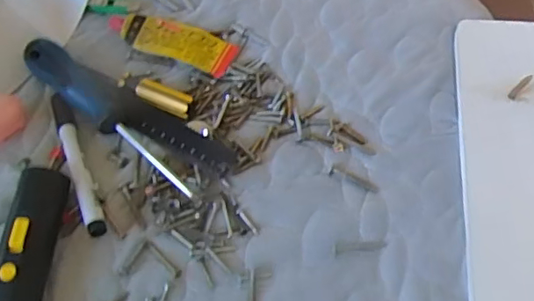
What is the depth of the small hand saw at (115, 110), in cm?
44.4
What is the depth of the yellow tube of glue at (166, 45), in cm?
48.3
